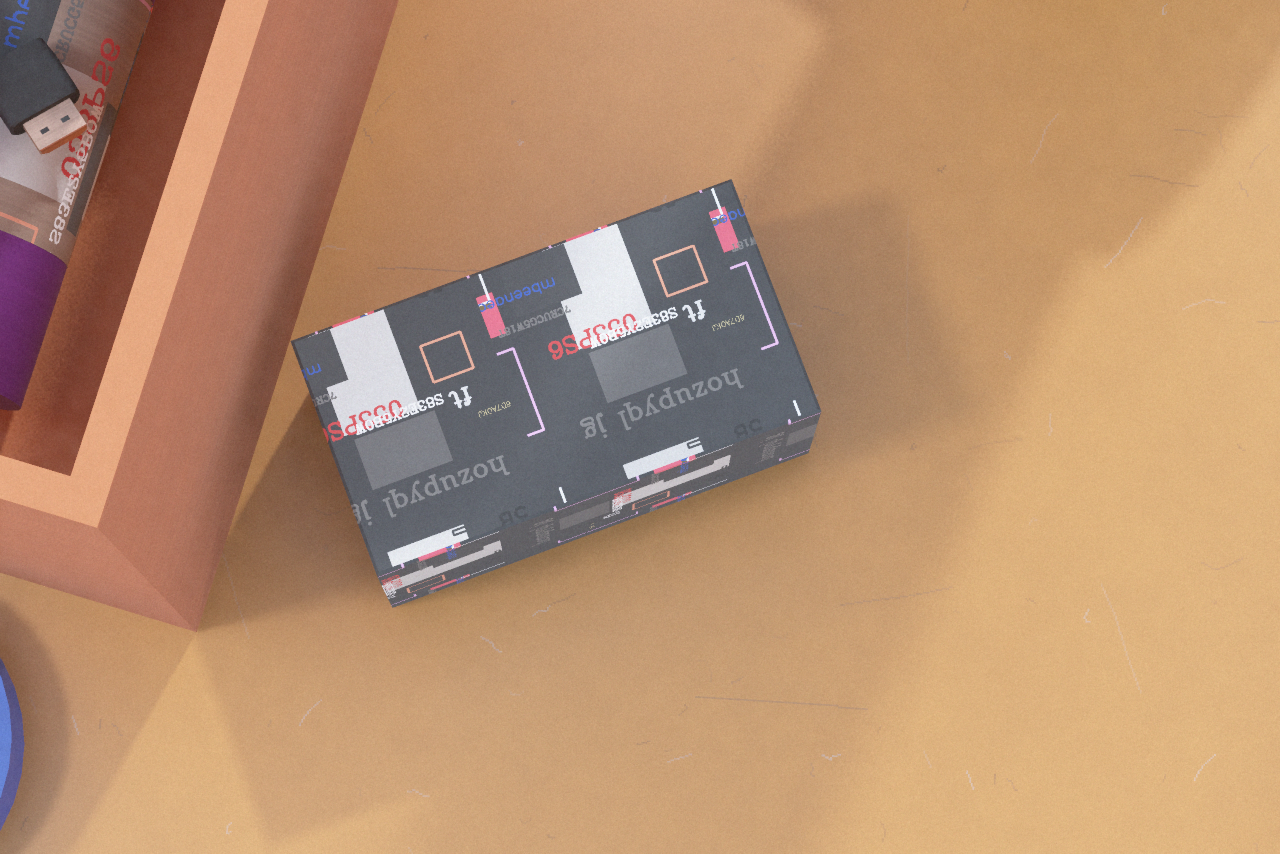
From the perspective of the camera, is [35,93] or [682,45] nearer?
[35,93]

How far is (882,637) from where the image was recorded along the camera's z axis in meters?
1.14

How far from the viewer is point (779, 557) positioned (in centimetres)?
114.2

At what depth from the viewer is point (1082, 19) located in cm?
116.6

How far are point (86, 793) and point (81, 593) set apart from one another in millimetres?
54

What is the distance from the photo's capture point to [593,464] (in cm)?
107.0

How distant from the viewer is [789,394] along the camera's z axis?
1.07m

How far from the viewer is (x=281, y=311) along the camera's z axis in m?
1.12

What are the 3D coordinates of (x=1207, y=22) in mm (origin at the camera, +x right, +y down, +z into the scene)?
(158, -112, 1166)

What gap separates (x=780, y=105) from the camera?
1161 mm

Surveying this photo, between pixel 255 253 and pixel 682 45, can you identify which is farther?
pixel 682 45

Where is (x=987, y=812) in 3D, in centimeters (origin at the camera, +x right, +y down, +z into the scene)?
(9.4, 10.4, 113.2)

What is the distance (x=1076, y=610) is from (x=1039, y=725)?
3.3cm

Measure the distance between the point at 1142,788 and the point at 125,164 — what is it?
32.6 centimetres

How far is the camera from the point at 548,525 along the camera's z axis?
109.3cm

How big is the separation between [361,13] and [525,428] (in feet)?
0.39
